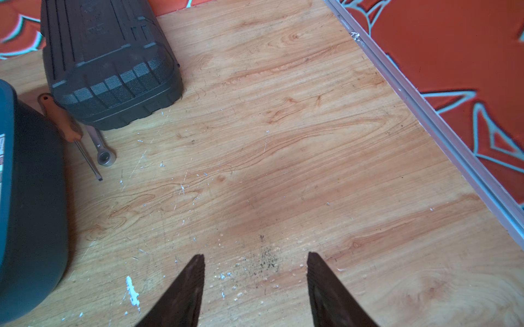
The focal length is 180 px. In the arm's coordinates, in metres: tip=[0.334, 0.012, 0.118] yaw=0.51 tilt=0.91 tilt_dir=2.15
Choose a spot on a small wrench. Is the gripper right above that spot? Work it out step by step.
Small wrench: at (103, 153)
Where the gripper would land: (265, 259)
Offset right in the picture ≈ -0.209 m
Offset up in the picture ≈ 0.112 m
Picture right, in the arm's axes = (cos(yaw), sin(yaw)) = (cos(0.51), sin(0.51)) = (0.873, 0.488)
Picture up, in the arm's axes = (-sin(yaw), cos(yaw)) = (-0.488, 0.873)
Move = offset right * picture right + offset up * picture up = -0.209 * (0.873, 0.488) + 0.112 * (-0.488, 0.873) = (-0.237, -0.004) m
New position = tip + move = (0.334, 0.012) + (-0.237, -0.004) = (0.097, 0.008) m
Distance to move = sqrt((-0.237)^2 + (-0.004)^2) = 0.237 m
Lined up (within 0.02 m)? 0.237 >= 0.02, so no
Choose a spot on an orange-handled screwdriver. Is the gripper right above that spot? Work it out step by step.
Orange-handled screwdriver: at (60, 118)
Where the gripper would land: (265, 259)
Offset right in the picture ≈ -0.278 m
Offset up in the picture ≈ 0.157 m
Picture right, in the arm's axes = (cos(yaw), sin(yaw)) = (cos(0.51), sin(0.51)) = (0.873, 0.488)
Picture up, in the arm's axes = (-sin(yaw), cos(yaw)) = (-0.488, 0.873)
Move = offset right * picture right + offset up * picture up = -0.278 * (0.873, 0.488) + 0.157 * (-0.488, 0.873) = (-0.319, 0.001) m
New position = tip + move = (0.334, 0.012) + (-0.319, 0.001) = (0.015, 0.013) m
Distance to move = sqrt((-0.319)^2 + 0.001^2) = 0.319 m
Lined up (within 0.02 m)? 0.319 >= 0.02, so no
